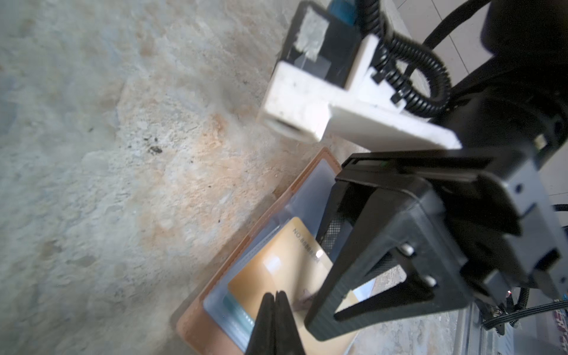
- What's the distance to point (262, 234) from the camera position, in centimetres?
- 13.4 cm
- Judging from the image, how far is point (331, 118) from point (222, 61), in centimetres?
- 11.1 cm
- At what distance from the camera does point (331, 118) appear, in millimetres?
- 95 mm
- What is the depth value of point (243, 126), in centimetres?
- 15.2 cm
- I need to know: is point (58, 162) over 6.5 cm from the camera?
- yes
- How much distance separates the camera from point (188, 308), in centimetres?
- 10.5 cm
